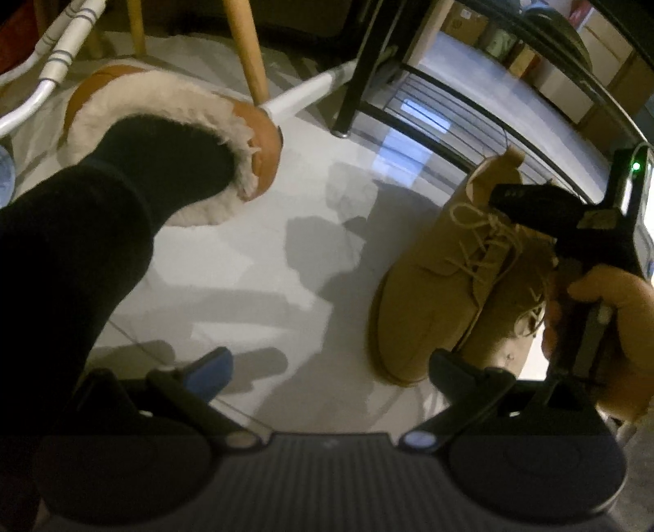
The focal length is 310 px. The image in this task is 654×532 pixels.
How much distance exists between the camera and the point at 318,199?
0.999 feet

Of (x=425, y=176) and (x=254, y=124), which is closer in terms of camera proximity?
(x=254, y=124)

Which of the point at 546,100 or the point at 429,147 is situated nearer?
the point at 429,147

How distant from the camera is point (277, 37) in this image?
445 millimetres

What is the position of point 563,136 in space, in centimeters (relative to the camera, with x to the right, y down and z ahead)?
(127.7, -77.2, 113.2)

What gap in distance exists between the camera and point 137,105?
165mm

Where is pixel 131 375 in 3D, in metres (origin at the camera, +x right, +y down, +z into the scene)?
(-0.141, 0.070, 0.177)

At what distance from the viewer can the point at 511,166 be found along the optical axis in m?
0.23

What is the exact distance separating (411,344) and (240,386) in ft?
0.42

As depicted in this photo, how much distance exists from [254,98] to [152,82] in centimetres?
18.1

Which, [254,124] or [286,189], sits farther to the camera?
[286,189]

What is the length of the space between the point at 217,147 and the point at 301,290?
0.14 metres

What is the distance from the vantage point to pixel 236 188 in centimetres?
24.6

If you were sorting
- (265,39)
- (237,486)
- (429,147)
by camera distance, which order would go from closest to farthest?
(237,486), (429,147), (265,39)

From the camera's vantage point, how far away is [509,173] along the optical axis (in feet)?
0.76

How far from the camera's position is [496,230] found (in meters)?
0.21

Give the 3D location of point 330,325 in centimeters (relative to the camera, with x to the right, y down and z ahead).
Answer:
(0.2, 3.7, 24.1)

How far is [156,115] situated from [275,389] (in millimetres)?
224

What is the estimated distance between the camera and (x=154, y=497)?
36 mm

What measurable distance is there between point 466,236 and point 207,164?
8.18 inches

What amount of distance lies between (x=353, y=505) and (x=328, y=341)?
194 millimetres

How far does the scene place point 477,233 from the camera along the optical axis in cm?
20.9

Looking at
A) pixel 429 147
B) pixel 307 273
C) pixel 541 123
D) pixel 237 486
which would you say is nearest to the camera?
pixel 237 486
